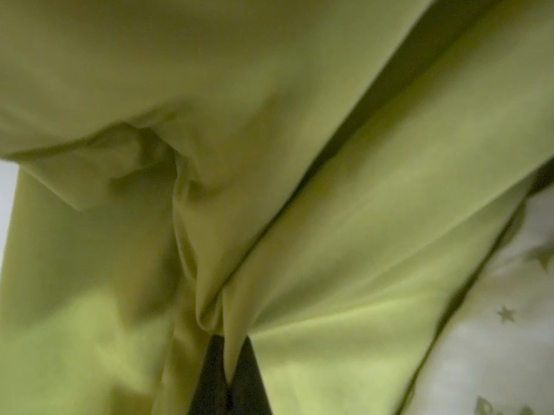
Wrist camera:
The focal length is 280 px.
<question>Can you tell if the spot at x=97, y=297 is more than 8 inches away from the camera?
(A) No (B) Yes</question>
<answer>(A)</answer>
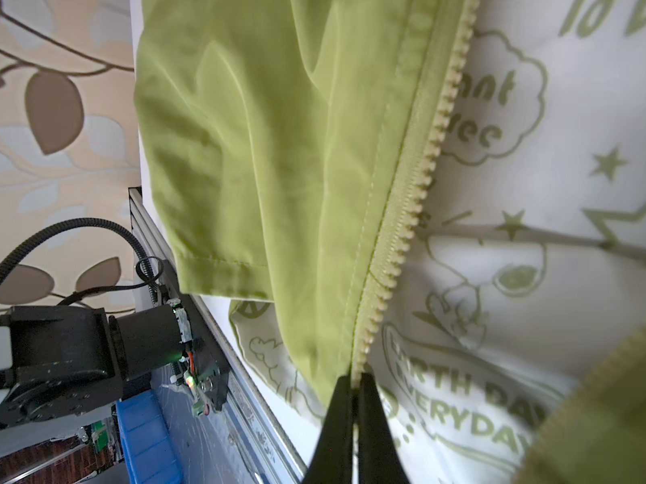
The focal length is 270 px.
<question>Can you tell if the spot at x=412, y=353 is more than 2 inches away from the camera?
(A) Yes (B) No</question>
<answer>(A)</answer>
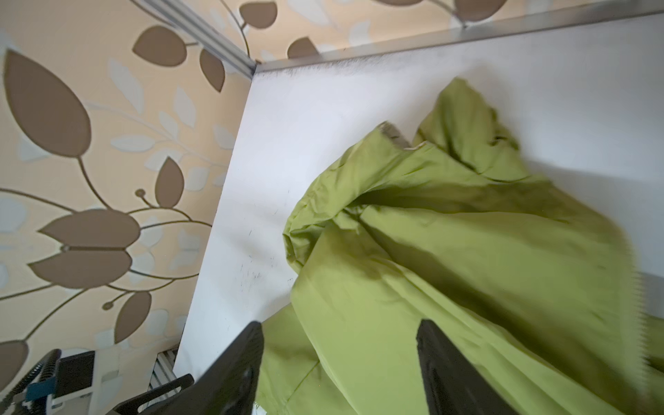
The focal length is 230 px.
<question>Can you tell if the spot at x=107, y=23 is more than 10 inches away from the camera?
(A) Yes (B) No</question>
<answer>(A)</answer>
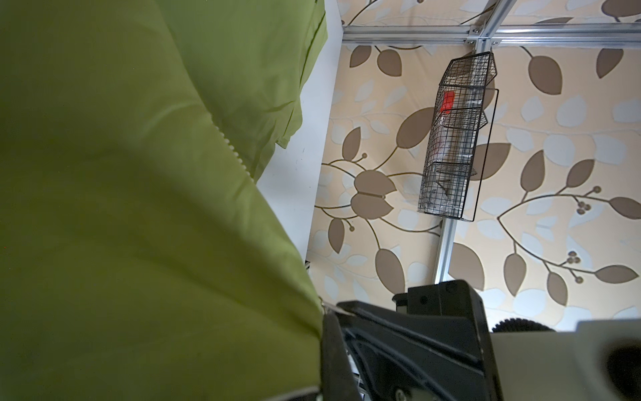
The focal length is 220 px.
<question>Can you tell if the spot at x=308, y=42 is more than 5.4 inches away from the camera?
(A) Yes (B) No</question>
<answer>(A)</answer>
